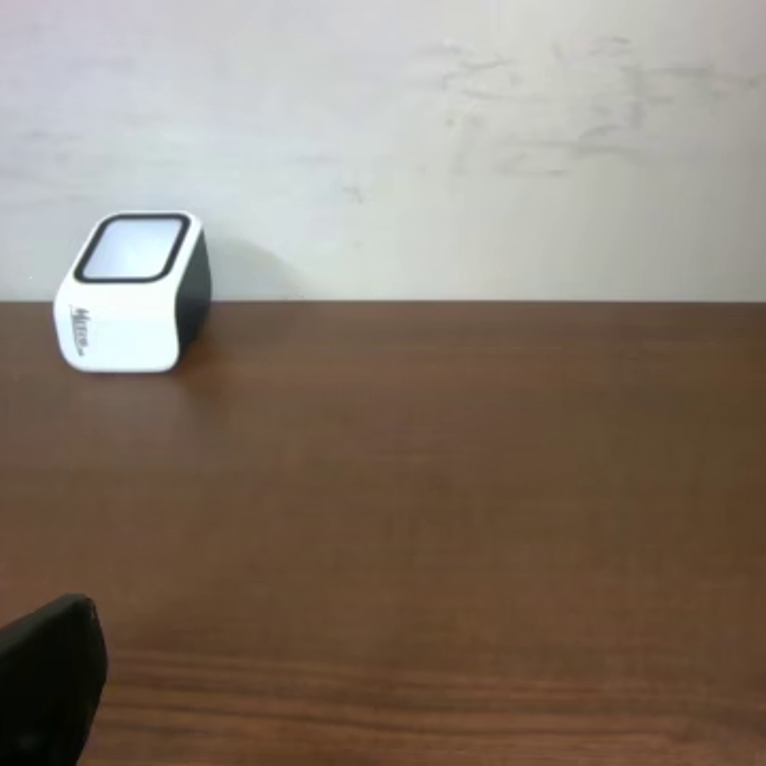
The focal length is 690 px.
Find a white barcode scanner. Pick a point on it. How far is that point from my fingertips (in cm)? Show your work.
Where the fingertips would meet: pixel (434, 633), depth ≈ 9.5 cm
White barcode scanner: pixel (132, 298), depth ≈ 49.4 cm
Forward = object depth - fingertip depth = 49.4 - 9.5 = 39.9 cm
Right of the fingertips ≈ -21.8 cm
Down from the fingertips ≈ -9.3 cm
Total distance = sqrt(forward^2 + right^2 + down^2) = sqrt(39.9^2 + (-21.8)^2 + (-9.3)^2) = 46.4 cm
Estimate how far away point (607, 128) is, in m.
0.552
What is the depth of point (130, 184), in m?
0.592
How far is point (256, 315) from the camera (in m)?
0.609
